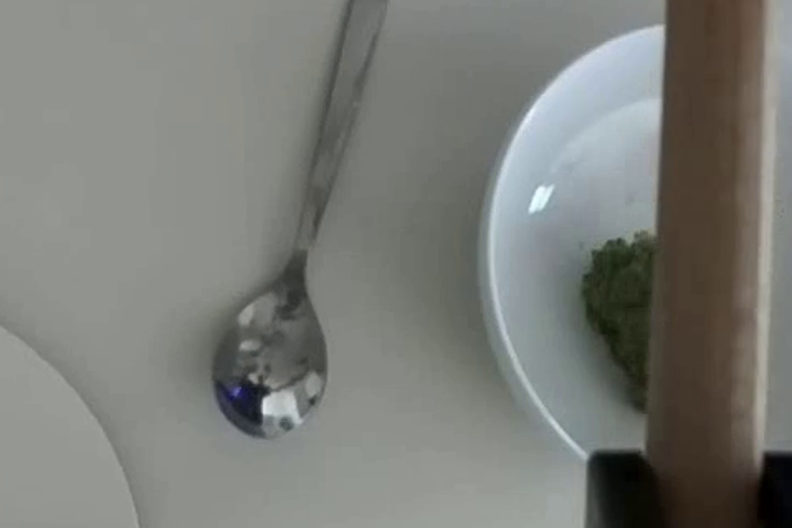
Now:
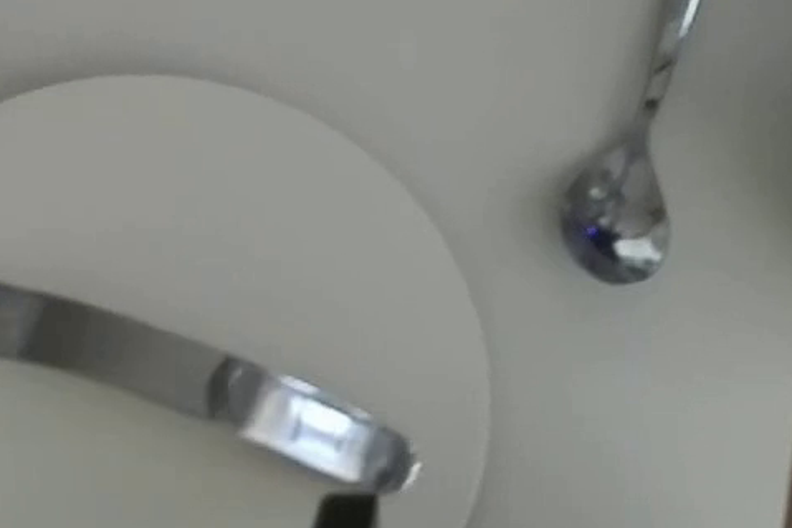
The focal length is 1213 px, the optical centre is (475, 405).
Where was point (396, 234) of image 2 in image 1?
[36, 409]
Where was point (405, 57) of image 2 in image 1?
[41, 215]
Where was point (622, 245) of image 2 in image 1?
[267, 403]
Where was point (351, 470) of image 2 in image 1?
out of view
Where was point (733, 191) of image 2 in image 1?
[395, 318]
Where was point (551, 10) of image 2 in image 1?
[196, 150]
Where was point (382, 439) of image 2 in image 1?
out of view
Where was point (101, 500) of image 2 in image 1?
out of view
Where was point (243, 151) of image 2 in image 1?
out of view
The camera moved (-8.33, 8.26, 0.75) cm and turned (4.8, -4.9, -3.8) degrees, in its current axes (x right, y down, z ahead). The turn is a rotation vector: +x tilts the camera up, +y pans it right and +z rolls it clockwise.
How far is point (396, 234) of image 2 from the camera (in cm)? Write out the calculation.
In image 1: (36, 409)
Lens distortion: small
Without the rotation = (36, 409) rotated by (-4.8, 4.9, 3.8) degrees = (146, 484)
Shift in x = 146 - 396 = -250 px
Pixels from centre = 146 - 475 = -329 px
Depth = (focal length · move right - pixels from centre · move ahead) / shift = (1213 · (-8.33) - (-329) · 0.75) / (-250) = (-10104.29 - (-246.75)) / (-250) = -9857.54 / (-250) = 39.4 cm
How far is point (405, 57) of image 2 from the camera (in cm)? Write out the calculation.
In image 1: (41, 215)
Lens distortion: small
Without the rotation = (41, 215) rotated by (-4.8, 4.9, 3.8) degrees = (168, 298)
Shift in y = 298 - 57 = 241 px
Pixels from centre = 298 - 405 = -107 px
Depth = (focal length · move down - pixels from centre · move ahead) / shift = (1213 · 8.26 - (-107) · 0.75) / 241 = (10019.38 - (-80.25)) / 241 = 10099.63 / 241 = 41.9 cm
